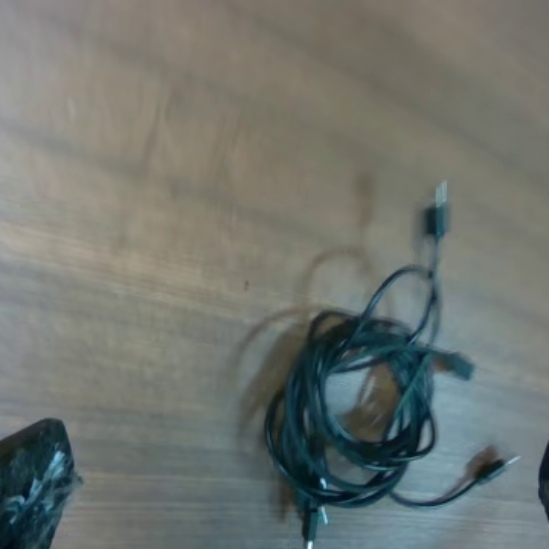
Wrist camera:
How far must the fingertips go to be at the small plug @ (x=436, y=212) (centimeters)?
about 25.1 cm
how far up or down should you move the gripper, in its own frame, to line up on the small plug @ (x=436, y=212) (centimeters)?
3.2 cm down
